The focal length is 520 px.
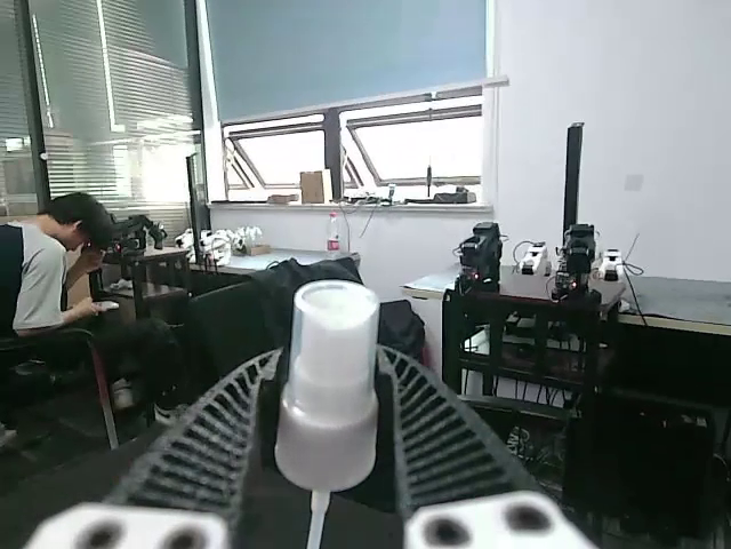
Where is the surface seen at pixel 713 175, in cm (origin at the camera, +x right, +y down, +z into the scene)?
(105.0, -27.5, 153.5)

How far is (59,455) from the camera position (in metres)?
1.694

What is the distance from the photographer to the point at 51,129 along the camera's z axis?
234.1 cm

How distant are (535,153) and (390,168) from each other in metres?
0.651

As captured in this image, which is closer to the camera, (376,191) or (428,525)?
(428,525)

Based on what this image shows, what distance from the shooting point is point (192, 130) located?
2.817m

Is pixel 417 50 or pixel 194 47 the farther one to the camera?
pixel 194 47

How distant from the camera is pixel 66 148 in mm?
2391

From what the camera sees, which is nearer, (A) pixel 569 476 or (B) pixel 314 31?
(A) pixel 569 476

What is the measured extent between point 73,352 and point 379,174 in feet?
4.714

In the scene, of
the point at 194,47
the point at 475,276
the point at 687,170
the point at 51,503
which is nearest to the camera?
the point at 51,503

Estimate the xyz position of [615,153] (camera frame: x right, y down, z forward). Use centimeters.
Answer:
(83.4, -37.3, 169.0)

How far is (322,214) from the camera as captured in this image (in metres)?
2.411

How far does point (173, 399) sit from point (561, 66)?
6.299ft

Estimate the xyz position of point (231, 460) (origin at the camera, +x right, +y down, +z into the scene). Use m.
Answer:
(-0.022, 0.033, 0.088)

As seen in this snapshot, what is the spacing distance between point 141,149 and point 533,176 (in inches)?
75.33

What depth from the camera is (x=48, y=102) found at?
91.33 inches

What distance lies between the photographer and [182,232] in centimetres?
279.6

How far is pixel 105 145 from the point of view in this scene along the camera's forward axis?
2506 mm

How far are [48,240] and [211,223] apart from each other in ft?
3.856

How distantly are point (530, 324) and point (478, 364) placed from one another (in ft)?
0.531

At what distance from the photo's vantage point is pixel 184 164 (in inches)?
109.20

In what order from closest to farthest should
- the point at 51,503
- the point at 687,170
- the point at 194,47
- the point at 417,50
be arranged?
the point at 51,503, the point at 687,170, the point at 417,50, the point at 194,47
